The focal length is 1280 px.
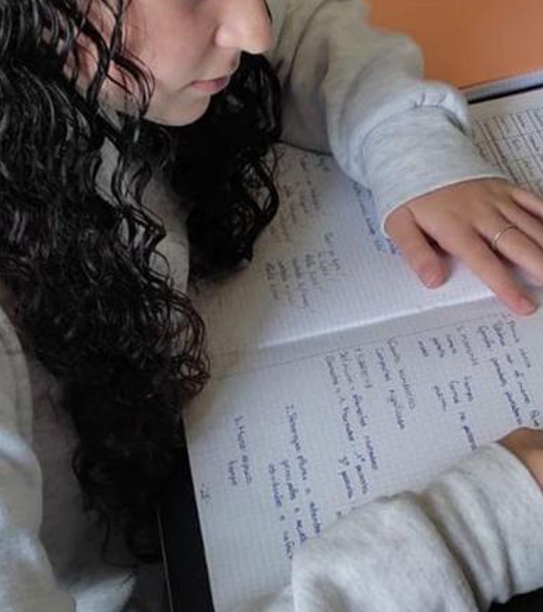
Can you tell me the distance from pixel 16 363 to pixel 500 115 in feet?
1.38

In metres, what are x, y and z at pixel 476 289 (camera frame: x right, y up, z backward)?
(0.12, 0.01, -0.77)

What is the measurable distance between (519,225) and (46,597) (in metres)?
0.36

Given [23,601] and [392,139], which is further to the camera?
[392,139]

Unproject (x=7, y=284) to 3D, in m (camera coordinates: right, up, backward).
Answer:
(-0.13, 0.01, -0.67)

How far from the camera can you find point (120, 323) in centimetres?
72

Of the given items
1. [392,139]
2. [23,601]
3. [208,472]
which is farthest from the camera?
[392,139]

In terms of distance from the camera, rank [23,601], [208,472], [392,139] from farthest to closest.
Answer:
[392,139] → [208,472] → [23,601]

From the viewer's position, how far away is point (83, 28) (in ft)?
2.10

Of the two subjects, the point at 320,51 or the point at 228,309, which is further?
the point at 320,51

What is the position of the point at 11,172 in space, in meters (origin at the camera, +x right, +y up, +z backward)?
(-0.13, 0.07, -0.67)

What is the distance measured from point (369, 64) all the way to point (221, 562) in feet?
1.38

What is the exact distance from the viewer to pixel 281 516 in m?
0.65

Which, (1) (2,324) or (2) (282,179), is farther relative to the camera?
(2) (282,179)

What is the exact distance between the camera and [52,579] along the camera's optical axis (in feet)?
1.93

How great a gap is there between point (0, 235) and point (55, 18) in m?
0.11

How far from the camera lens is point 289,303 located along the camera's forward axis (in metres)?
0.78

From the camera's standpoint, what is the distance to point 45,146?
666 mm

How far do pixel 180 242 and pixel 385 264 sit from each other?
13 centimetres

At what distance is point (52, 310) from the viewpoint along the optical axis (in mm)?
686

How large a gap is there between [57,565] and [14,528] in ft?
0.70

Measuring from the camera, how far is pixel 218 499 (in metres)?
0.66

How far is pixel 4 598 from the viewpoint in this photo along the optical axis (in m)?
0.55
